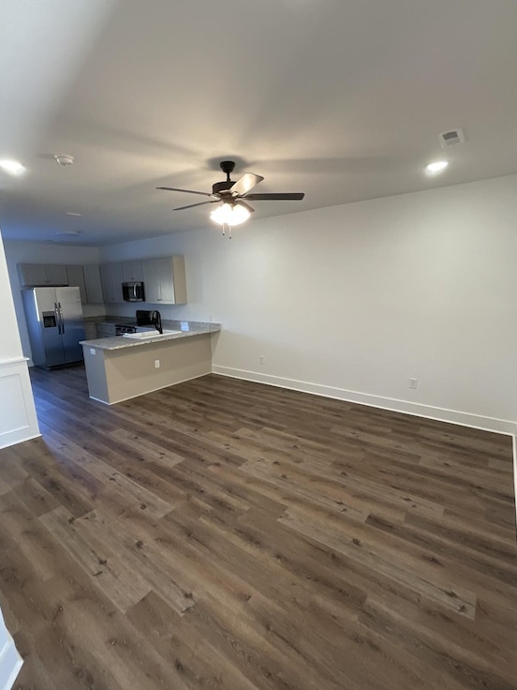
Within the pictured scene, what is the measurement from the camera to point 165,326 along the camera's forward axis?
6550mm

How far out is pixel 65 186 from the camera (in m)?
2.97

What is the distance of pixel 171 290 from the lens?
581 centimetres

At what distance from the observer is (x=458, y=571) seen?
5.96 feet

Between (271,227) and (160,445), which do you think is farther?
(271,227)

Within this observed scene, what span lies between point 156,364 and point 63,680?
3.89m

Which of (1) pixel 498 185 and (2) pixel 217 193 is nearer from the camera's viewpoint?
(2) pixel 217 193

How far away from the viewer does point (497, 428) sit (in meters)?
3.38

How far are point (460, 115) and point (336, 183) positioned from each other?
4.40 feet

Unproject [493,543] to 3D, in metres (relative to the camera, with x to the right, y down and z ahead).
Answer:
(1.48, 1.26, 2.01)

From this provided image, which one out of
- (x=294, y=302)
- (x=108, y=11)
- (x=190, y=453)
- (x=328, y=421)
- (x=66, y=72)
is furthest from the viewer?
(x=294, y=302)

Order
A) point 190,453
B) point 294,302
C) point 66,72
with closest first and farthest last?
point 66,72 → point 190,453 → point 294,302

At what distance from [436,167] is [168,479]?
11.5ft

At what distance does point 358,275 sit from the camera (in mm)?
4058

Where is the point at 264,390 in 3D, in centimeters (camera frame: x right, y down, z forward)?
(8, 72, 486)

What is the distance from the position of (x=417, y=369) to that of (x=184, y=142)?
332 cm

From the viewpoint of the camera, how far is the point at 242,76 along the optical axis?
1.51 m

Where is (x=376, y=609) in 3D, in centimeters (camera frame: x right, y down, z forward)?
(60, 136, 159)

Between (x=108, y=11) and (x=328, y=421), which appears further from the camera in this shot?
(x=328, y=421)

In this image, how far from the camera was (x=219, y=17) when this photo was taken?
1.18m

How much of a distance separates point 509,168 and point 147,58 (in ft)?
10.1

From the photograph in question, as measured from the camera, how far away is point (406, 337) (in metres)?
3.82

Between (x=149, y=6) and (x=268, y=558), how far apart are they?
2.62 metres
